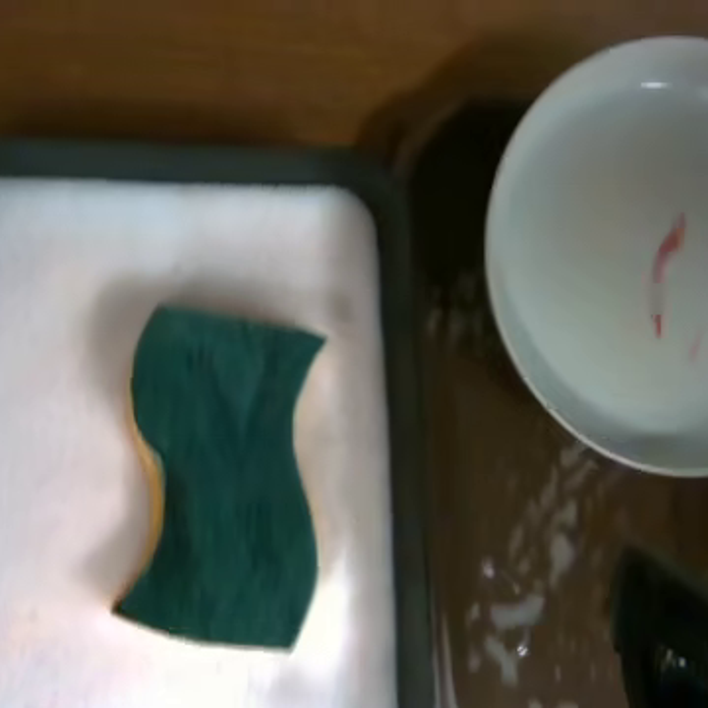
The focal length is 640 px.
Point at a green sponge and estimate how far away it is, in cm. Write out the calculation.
Pixel: (227, 472)
Edge pixels: (212, 642), (235, 316)
Span in pixels = sqrt((235 - 212)^2 + (642 - 316)^2) = 327 px
Physical span ≈ 11.5 cm
Depth = focal length * physical span / span in pixels = 640 * 11.5 / 327 = 22.5 cm
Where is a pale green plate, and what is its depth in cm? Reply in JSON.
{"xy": [679, 246], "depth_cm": 29.0}
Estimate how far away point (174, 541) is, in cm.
22.6
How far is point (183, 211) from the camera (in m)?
0.257
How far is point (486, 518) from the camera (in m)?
0.272
